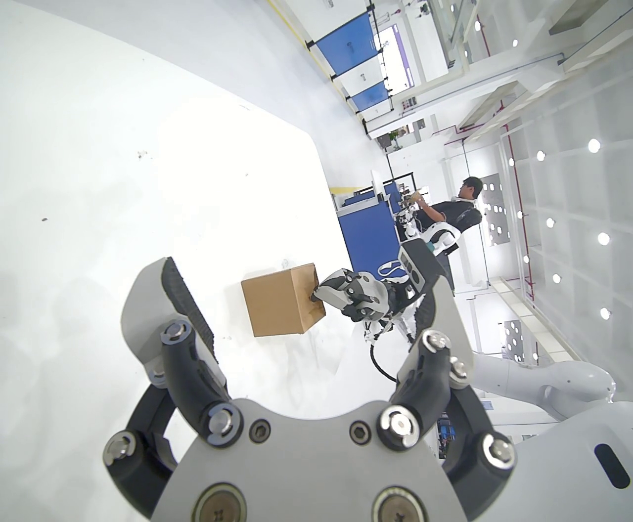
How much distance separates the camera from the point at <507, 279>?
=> 20.3 ft.
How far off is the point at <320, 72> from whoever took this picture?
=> 13.3 ft.
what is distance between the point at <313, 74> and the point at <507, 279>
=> 22.2 ft.
